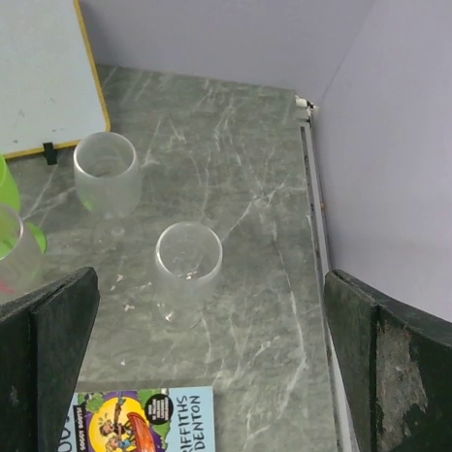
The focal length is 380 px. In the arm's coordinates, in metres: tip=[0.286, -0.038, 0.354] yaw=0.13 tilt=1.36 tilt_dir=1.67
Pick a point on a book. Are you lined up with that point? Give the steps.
Book: at (142, 427)
Going straight down, the gripper lands at: (177, 375)
Gap right in the image ≈ -0.036 m
Gap up in the image ≈ -0.056 m
Image right, in the arm's axes = (cos(yaw), sin(yaw)) = (cos(0.13), sin(0.13)) = (0.992, 0.130)
Image up, in the arm's axes = (-sin(yaw), cos(yaw)) = (-0.130, 0.992)
Move = gap right * image right + gap up * image up = -0.036 * (0.992, 0.130) + (-0.056) * (-0.130, 0.992) = (-0.028, -0.060) m
Target = tip + move = (0.286, -0.038) + (-0.028, -0.060) = (0.258, -0.098) m
Length of the move = sqrt((-0.028)^2 + (-0.060)^2) = 0.066 m
Lined up (within 0.02 m)? 0.066 >= 0.02, so no
